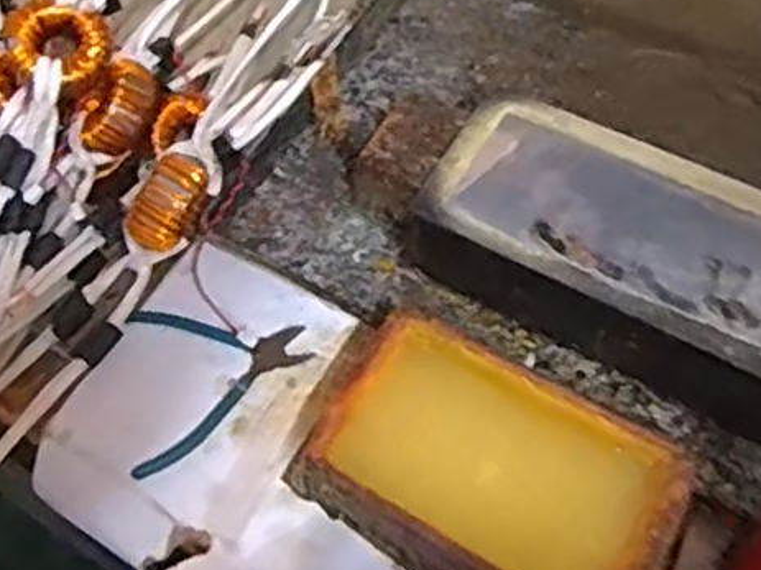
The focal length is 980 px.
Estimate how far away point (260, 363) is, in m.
0.675
